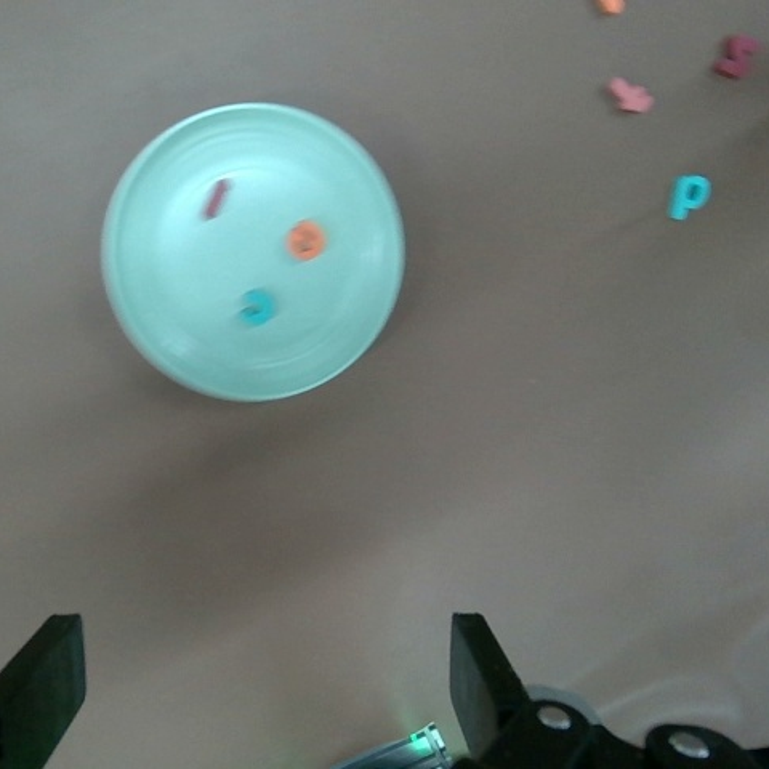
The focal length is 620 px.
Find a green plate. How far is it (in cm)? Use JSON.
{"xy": [237, 319], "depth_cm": 44.7}
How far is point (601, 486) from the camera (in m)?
0.560
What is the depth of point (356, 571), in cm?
54.9
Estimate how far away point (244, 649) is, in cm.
56.0
